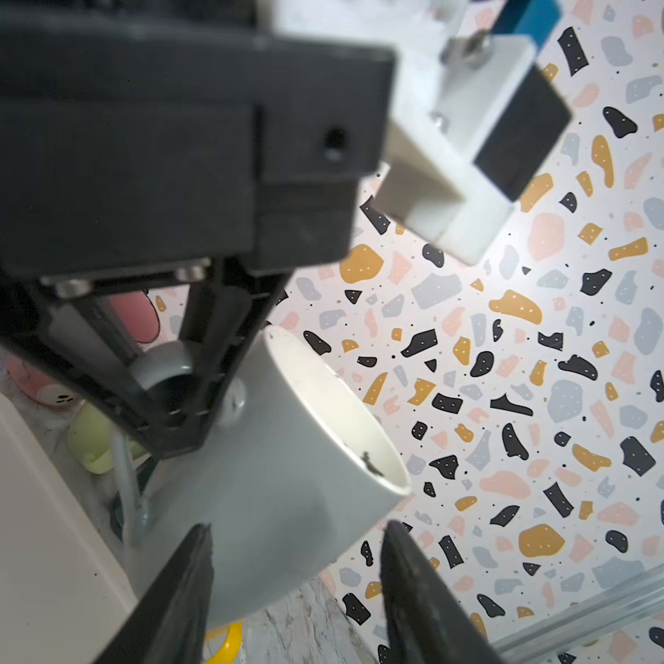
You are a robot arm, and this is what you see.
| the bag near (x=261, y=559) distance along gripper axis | not in frame |
